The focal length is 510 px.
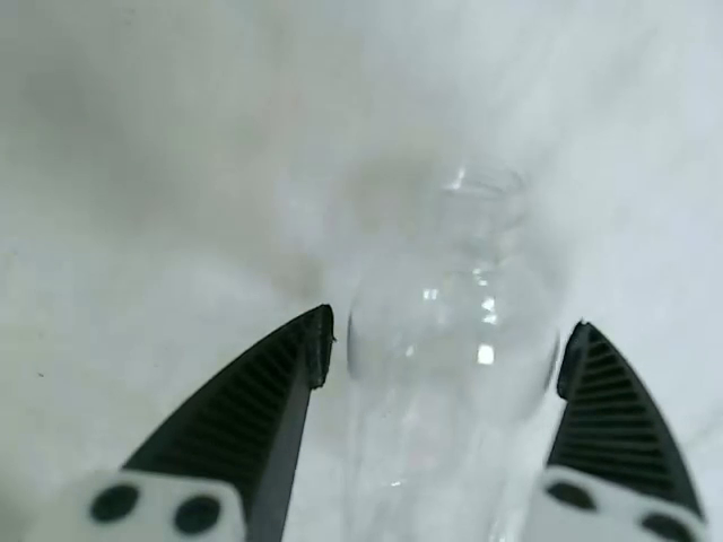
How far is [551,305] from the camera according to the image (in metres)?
0.136

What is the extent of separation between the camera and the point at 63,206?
13.3 centimetres

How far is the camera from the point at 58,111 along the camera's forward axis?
0.122 metres

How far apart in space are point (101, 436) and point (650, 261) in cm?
17.6

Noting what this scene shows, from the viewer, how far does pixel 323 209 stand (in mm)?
129

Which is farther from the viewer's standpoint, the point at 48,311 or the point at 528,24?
the point at 48,311

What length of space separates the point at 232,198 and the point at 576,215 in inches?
3.38

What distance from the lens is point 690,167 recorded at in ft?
0.384

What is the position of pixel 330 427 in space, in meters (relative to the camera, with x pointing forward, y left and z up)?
(0.162, 0.013, -0.050)

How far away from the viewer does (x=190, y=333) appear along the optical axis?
14.9 cm

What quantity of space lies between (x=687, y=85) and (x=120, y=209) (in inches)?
5.40

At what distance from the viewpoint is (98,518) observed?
7.0cm

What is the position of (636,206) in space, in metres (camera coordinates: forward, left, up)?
(0.123, -0.063, 0.016)

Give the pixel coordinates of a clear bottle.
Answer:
(463, 271)

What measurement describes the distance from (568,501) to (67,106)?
5.27 inches

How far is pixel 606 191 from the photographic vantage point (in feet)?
0.399
